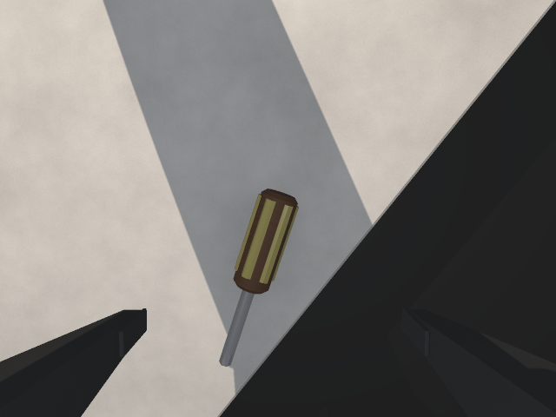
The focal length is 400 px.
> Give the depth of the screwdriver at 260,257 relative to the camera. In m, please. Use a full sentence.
In this image, the depth of the screwdriver at 260,257 is roughly 0.262m.
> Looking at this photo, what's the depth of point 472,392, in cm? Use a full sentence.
The z-distance from the camera to point 472,392 is 10.8cm.
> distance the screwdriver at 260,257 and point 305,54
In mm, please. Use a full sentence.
As the crow flies, the screwdriver at 260,257 to point 305,54 is 141mm.
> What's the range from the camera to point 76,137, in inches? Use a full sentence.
The camera sees point 76,137 at a depth of 11.2in.
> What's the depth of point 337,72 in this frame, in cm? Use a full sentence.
The range from the camera to point 337,72 is 27.1cm.
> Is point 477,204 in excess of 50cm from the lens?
yes
